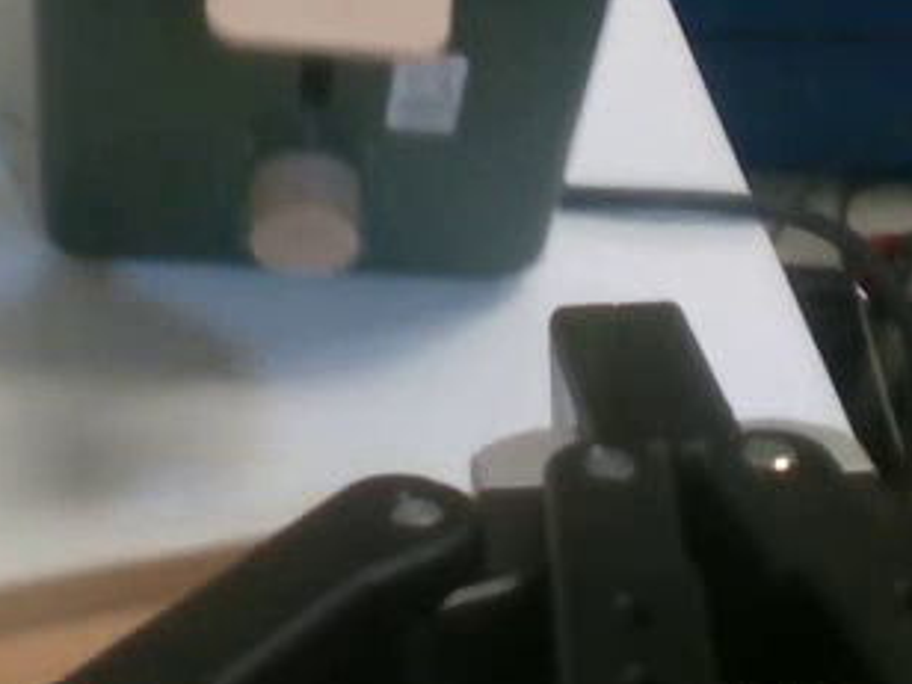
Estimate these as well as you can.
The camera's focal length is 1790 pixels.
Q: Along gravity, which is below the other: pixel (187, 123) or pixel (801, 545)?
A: pixel (187, 123)
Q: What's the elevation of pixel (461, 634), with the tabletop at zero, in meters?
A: 0.278
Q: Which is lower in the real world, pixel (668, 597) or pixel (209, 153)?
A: pixel (209, 153)
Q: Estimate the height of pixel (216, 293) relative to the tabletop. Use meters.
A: 0.000
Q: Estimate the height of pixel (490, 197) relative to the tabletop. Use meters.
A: 0.043
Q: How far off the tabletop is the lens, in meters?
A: 0.406
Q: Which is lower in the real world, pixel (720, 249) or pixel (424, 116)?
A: pixel (720, 249)
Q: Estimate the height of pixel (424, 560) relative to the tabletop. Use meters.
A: 0.285
